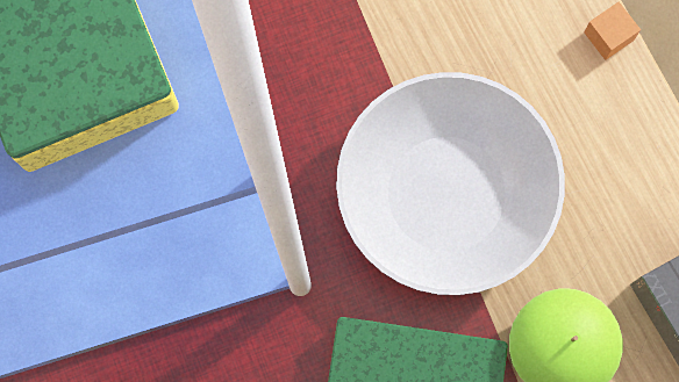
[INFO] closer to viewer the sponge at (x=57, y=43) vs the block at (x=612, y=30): The sponge
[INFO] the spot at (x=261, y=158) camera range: 488 mm
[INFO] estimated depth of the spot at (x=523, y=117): 848 mm
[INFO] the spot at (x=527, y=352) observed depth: 804 mm
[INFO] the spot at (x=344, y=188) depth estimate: 837 mm
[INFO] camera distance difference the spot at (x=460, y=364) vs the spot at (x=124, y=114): 287 mm
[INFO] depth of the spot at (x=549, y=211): 837 mm
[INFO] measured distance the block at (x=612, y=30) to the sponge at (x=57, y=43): 428 mm
